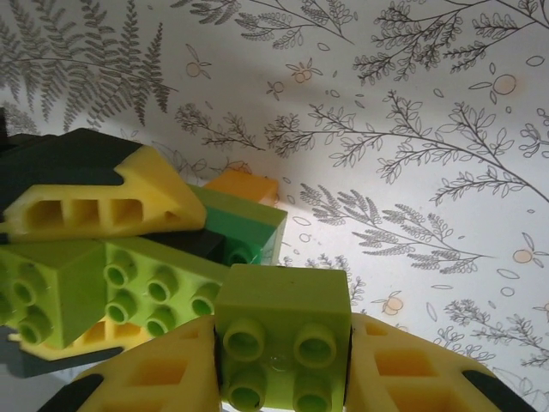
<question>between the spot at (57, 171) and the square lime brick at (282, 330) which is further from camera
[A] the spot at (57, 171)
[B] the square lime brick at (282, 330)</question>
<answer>[A] the spot at (57, 171)</answer>
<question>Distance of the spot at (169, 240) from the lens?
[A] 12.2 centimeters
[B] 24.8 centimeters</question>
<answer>[A] 12.2 centimeters</answer>
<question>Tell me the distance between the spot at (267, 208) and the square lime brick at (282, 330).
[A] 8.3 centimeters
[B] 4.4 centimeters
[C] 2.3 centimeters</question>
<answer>[A] 8.3 centimeters</answer>
